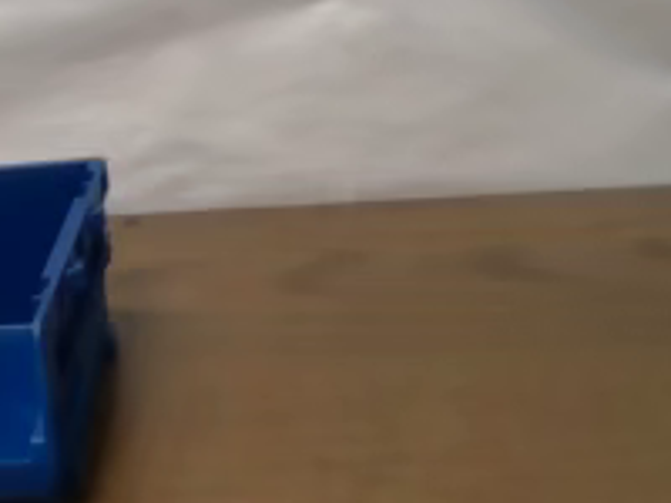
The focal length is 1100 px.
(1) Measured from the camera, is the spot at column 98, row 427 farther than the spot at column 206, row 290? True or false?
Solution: false
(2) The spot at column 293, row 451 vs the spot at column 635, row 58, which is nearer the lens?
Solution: the spot at column 293, row 451
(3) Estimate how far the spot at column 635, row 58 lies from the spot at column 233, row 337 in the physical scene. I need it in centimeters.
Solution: 25.1 cm
